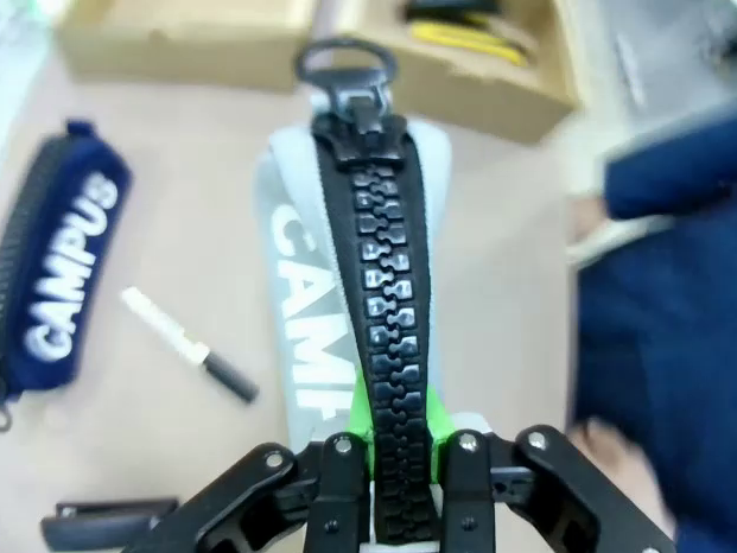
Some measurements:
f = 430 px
Input: what is distance of the pouch near 61,264 to the camera
A. 10.7 in B. 19.1 in C. 34.0 in
Output: A.
Input: By how much does the camera's distance to the surface at 545,274 exceed its distance to the surface at 337,253?
A. 54.7 in B. 5.3 in C. 11.5 in D. 25.1 in
Output: C.
Input: In the actual world, the surface at 337,253 is how far from the pouch near 61,264?
A. 10.8 in B. 16.1 in
Output: A.
Input: distance from camera to the surface at 383,360?
A. 2.9 in B. 4.4 in
Output: B.
Input: Estimate depth: the surface at 458,116.
A. 11.3 in B. 22.9 in C. 16.1 in D. 32.7 in
Output: C.
Input: Estimate how far from the lens the surface at 591,199 is.
A. 10.6 in B. 18.9 in C. 6.0 in D. 3.4 in
Output: B.
